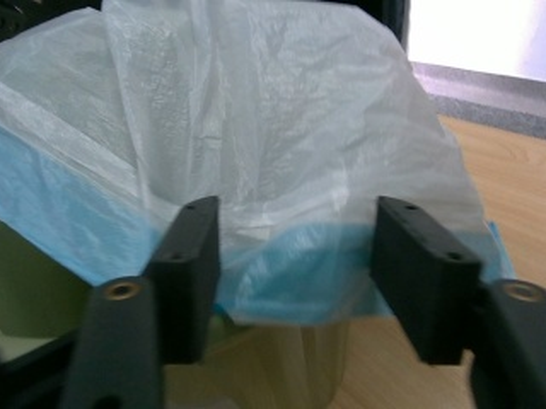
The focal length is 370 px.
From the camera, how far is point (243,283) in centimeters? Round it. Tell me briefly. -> The depth is 11 cm.
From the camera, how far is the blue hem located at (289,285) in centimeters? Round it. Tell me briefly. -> The depth is 10 cm.
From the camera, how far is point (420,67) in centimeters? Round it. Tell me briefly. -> The depth is 180 cm.
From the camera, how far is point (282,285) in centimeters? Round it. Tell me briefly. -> The depth is 10 cm.
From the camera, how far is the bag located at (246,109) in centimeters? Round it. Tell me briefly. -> The depth is 15 cm.
